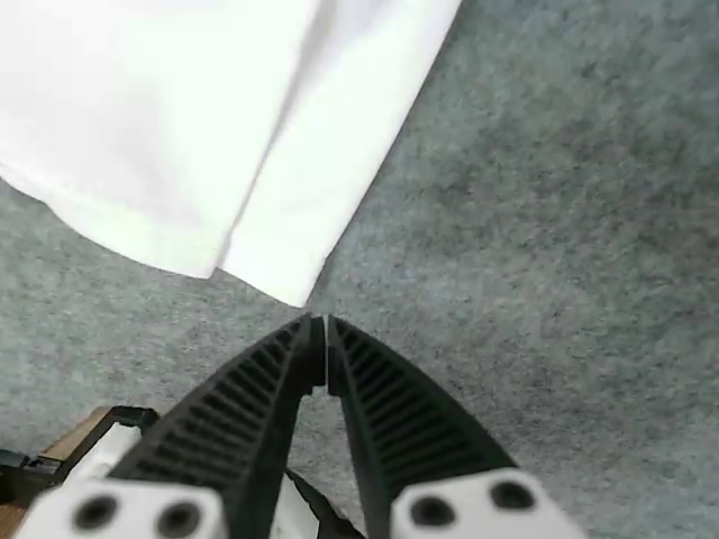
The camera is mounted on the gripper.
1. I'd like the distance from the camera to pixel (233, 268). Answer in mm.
149 mm.
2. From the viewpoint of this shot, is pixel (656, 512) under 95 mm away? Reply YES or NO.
NO.
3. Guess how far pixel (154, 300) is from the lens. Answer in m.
0.161 m.
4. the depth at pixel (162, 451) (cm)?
8.6 cm.
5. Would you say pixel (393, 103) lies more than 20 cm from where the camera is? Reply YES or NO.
NO.
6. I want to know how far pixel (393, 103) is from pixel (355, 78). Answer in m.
0.010 m.
